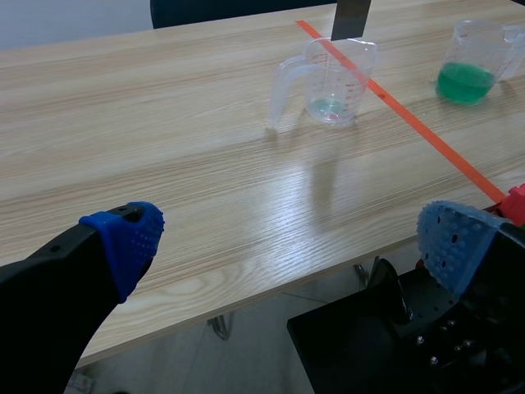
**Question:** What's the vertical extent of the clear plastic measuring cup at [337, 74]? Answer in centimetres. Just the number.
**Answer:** 8.5

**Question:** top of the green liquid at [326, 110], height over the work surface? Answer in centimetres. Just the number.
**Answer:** 3.7

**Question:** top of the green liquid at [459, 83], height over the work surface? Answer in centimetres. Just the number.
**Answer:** 4.9

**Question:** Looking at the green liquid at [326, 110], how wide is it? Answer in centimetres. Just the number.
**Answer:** 4.7

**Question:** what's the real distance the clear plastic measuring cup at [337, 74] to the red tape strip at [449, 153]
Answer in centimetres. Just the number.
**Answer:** 17.8

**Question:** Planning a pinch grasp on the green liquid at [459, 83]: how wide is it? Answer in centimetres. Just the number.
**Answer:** 7.3

